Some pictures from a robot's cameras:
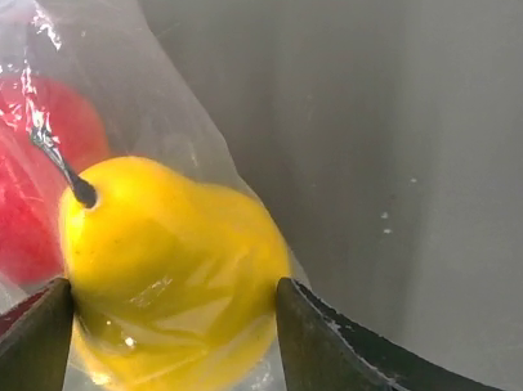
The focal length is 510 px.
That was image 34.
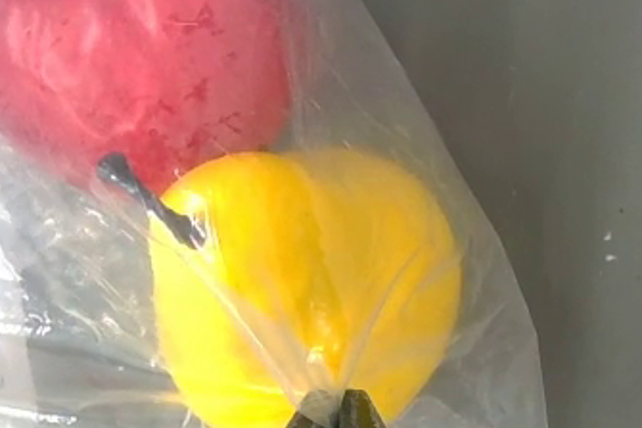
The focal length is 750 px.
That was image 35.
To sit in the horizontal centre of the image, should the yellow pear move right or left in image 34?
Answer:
right
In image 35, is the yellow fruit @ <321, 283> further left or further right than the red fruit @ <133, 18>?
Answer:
right
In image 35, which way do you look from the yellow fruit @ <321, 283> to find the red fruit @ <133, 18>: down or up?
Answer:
up
